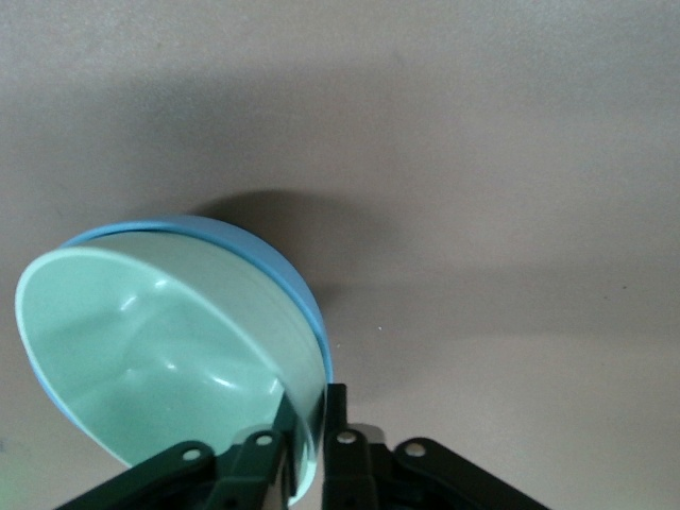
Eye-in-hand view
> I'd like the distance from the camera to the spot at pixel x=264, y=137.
About 17.9 centimetres
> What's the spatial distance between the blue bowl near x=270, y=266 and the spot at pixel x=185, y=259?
About 3.1 centimetres
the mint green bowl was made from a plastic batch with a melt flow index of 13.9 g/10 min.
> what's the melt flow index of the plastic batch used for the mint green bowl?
it's 13.9 g/10 min.
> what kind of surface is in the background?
it's a plain, greyish-beige surface with a few tiny specks on it.
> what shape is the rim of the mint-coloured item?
its rim is round, though it looks oval from this angle.
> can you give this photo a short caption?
gripper holding nested bowls
